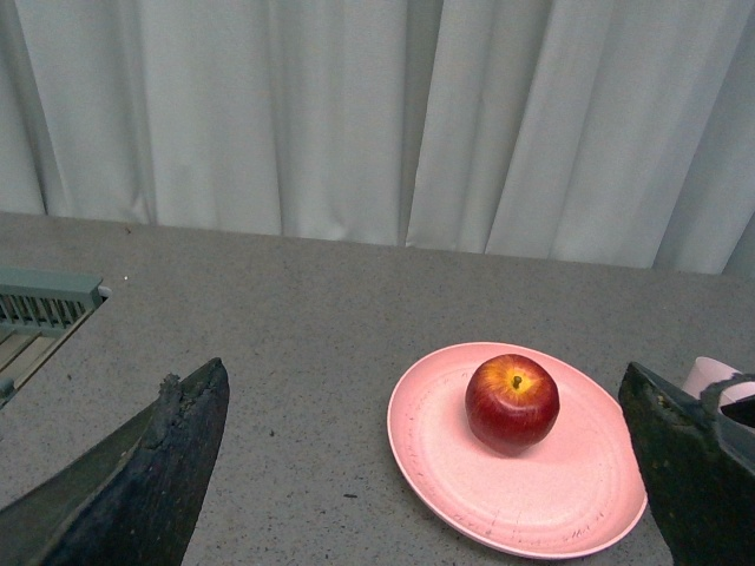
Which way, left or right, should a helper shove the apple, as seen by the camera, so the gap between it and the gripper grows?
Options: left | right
right
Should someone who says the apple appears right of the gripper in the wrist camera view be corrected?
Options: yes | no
no
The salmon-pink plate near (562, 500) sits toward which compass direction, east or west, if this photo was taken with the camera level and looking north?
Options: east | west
east
